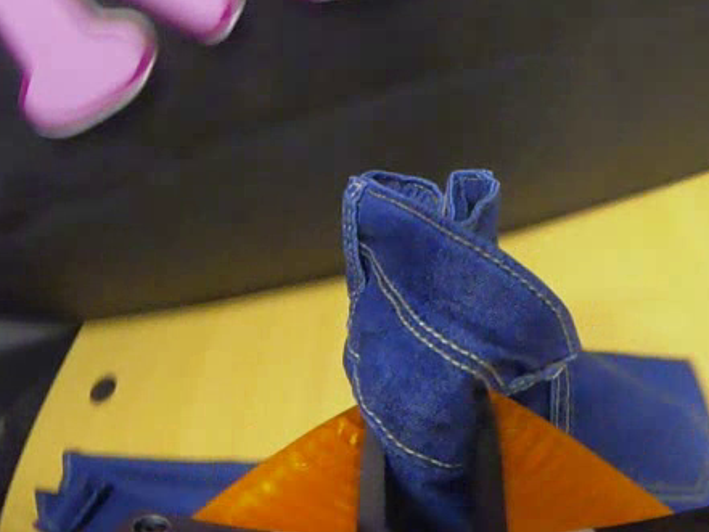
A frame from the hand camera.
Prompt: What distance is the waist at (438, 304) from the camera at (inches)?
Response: Depth: 5.6 in.

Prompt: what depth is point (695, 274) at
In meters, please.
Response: The camera is 0.357 m from point (695, 274).

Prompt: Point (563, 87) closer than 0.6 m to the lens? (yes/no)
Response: yes

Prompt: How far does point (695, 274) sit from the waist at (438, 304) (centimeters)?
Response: Best guess: 33.1 cm.

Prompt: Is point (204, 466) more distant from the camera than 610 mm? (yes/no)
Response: no

